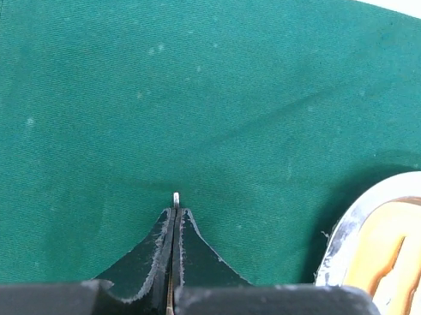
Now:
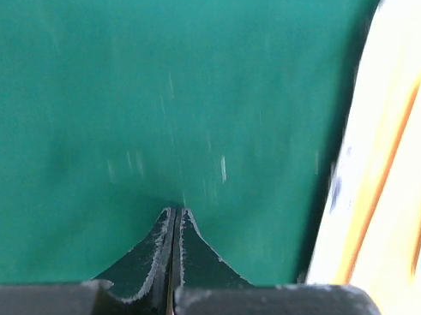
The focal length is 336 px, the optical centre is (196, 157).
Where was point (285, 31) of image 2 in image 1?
[252, 227]
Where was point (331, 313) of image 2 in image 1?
on the gripper
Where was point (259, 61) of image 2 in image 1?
[226, 251]
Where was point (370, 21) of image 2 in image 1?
[332, 222]
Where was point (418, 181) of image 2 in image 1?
out of view
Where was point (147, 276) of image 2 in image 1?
on the gripper
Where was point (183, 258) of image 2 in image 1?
on the gripper
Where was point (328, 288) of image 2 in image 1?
on the gripper
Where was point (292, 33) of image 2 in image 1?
[258, 229]
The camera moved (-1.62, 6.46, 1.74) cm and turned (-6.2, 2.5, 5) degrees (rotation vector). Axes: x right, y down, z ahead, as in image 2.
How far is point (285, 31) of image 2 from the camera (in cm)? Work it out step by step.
Same point in image 1: (252, 227)
Lens distortion: small
With the camera's turn undone = (252, 227) rotated by (6.2, -2.5, -5) degrees = (240, 185)
Disparity in y = 185 - 31 = 154 px
Pixels from centre = 185 - 157 = 28 px
Depth = (focal length × move down - pixels from centre × move ahead) / disparity = (336 × 6.46 - 28 × 1.74) / 154 = (2170.56 - 48.72) / 154 = 2121.84 / 154 = 13.8 cm
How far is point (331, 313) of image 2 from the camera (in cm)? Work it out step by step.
Same point in image 1: it moves with the camera, so can't triangulate
Depth ≈ 3.2 cm
